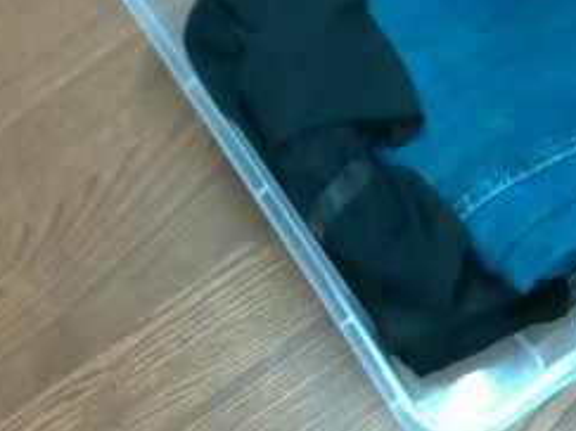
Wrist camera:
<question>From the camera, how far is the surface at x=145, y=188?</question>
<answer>55.6 centimeters</answer>
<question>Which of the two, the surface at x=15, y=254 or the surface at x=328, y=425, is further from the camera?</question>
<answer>the surface at x=15, y=254</answer>
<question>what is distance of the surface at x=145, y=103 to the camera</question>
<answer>58.5 centimeters</answer>
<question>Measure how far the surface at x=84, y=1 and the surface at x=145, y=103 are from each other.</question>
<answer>12.4 centimeters</answer>
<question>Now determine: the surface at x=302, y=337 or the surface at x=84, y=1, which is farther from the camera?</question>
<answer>the surface at x=84, y=1</answer>
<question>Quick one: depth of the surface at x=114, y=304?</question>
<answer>52.5 centimeters</answer>
